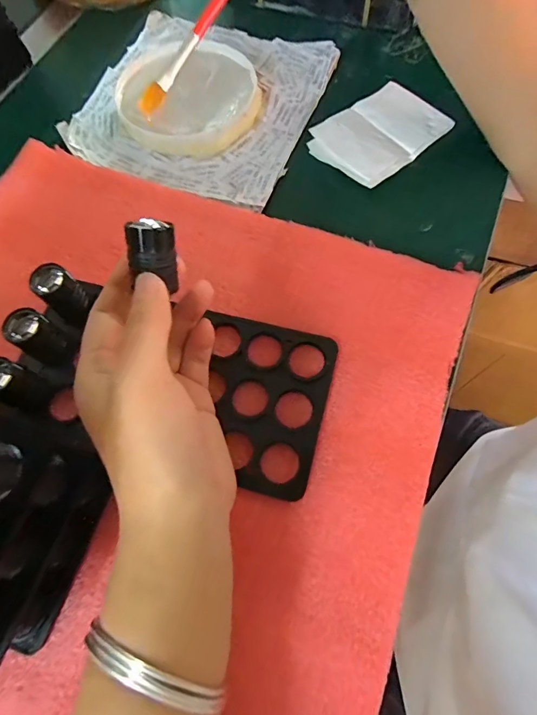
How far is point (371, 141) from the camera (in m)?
0.315
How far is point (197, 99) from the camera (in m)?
0.327
